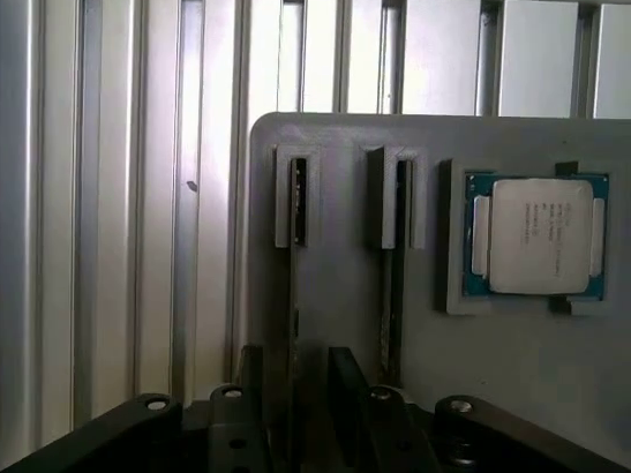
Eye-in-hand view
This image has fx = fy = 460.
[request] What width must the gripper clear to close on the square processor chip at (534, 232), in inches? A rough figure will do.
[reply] Roughly 2 in.
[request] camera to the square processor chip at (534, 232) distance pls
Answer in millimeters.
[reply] 164 mm or so.
